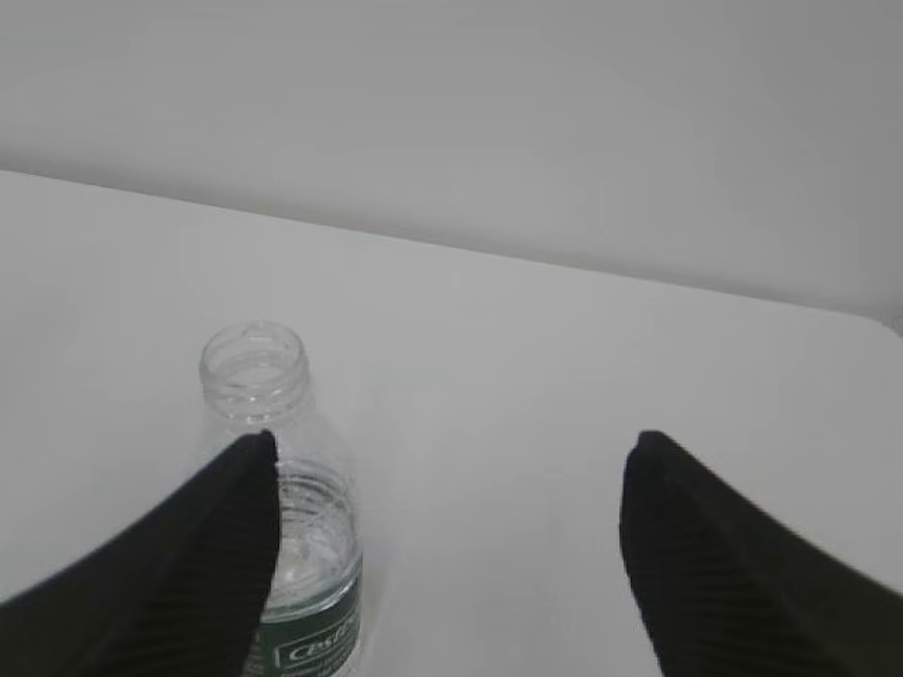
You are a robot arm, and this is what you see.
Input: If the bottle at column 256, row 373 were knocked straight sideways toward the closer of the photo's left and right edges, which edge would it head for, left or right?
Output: Left
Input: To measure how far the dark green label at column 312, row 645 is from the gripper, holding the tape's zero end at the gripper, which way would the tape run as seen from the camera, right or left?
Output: Left
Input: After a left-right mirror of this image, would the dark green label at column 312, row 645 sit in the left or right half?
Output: Right
